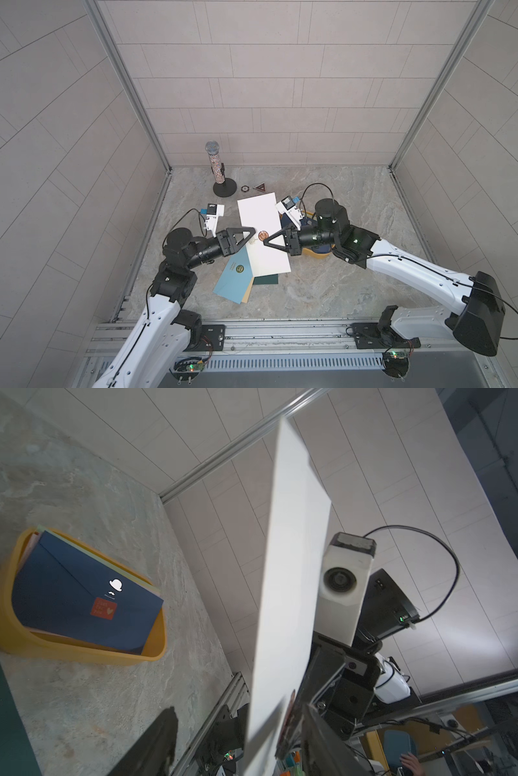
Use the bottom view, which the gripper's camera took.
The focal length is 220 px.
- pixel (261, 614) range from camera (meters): 0.067
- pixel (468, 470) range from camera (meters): 0.706
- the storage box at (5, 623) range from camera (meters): 0.206
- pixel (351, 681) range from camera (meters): 0.198
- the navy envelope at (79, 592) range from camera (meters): 0.290
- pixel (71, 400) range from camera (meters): 0.433
